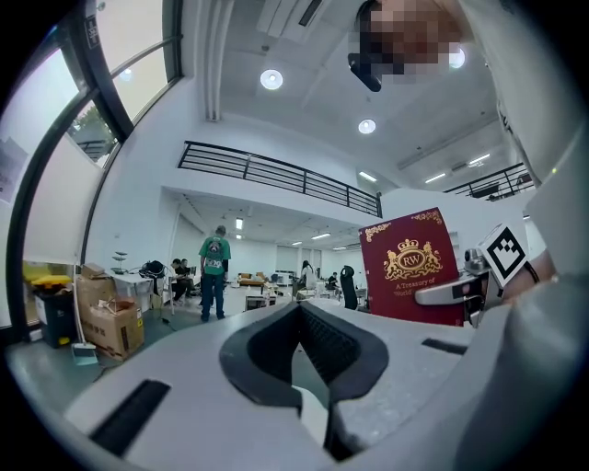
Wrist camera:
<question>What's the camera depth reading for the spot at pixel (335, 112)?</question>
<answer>~3.7 metres</answer>
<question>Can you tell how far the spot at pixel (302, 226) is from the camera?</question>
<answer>~5.0 metres</answer>
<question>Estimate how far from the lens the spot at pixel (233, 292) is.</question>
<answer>~5.6 metres</answer>
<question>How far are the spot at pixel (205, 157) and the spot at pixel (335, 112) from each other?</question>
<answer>~4.2 metres</answer>
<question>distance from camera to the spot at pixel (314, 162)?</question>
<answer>~4.0 metres</answer>
